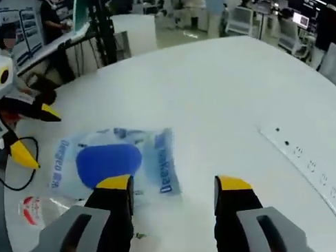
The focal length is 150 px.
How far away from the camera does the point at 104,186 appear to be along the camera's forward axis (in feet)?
0.281

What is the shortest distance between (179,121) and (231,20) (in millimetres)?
2775

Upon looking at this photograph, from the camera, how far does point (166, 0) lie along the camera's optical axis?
135.19 inches

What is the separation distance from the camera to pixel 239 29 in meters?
1.964

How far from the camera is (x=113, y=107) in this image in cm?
29.3

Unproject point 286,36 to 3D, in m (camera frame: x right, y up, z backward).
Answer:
(1.922, 1.372, -1.419)

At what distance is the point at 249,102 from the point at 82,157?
33.6cm

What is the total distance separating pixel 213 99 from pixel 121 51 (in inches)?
74.99

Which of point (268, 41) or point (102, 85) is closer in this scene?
point (102, 85)

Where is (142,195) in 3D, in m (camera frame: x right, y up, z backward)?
(-0.031, -0.086, -0.162)

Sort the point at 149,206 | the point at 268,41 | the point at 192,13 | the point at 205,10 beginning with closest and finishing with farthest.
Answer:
the point at 149,206 < the point at 268,41 < the point at 205,10 < the point at 192,13

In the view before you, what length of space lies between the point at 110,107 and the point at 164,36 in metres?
3.717

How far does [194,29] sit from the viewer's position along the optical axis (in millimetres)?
3666

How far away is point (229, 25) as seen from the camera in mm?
2037

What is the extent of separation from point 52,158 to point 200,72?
1.323ft

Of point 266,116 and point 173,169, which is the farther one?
point 266,116

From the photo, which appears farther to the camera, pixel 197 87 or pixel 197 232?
pixel 197 87

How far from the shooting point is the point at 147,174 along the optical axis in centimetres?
17.8

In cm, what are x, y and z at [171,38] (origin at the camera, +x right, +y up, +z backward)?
(6.8, 206.2, -302.3)

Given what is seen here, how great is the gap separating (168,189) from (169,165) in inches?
1.16

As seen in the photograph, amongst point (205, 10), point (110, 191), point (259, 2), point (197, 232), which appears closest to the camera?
point (110, 191)

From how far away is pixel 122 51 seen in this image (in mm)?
1739

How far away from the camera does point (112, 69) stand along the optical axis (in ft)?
1.367
